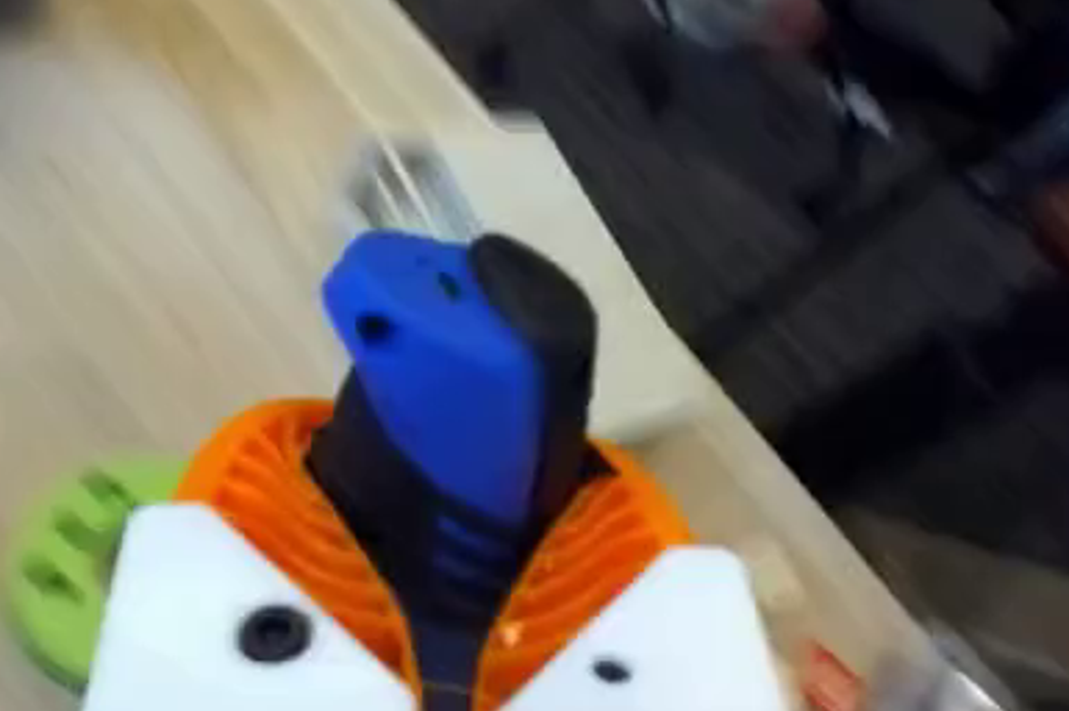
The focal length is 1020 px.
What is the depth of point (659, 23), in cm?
258.3
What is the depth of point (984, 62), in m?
2.144
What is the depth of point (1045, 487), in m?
2.225
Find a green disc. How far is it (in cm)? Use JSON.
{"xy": [68, 537], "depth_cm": 35.2}
